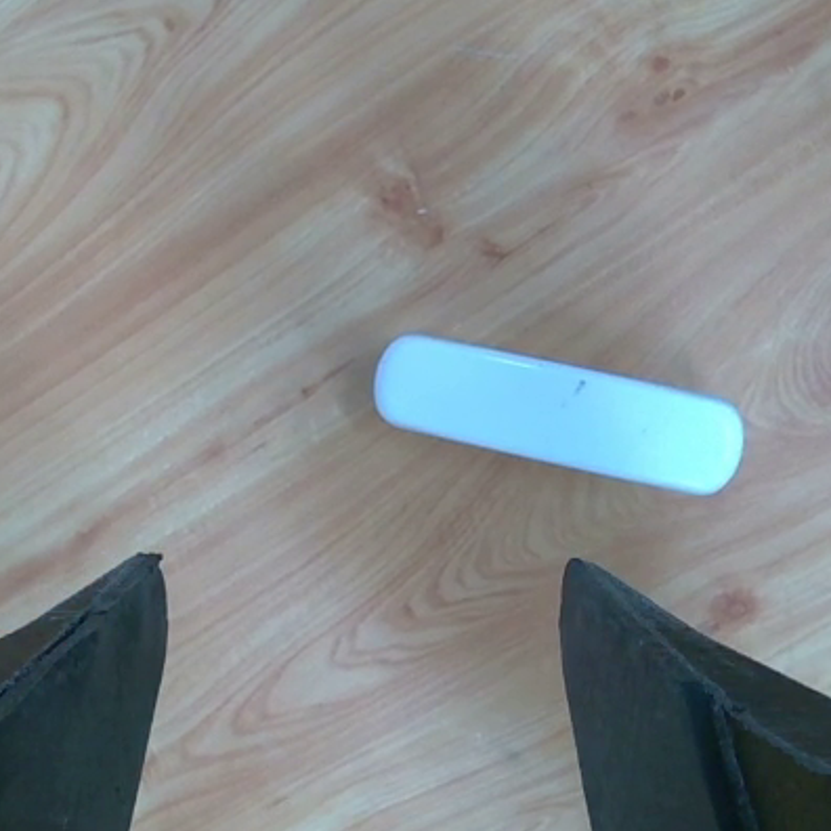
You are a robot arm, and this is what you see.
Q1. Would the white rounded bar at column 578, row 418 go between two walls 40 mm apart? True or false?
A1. True

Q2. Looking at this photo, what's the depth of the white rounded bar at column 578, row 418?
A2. 254 mm

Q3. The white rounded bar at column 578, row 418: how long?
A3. 104 mm

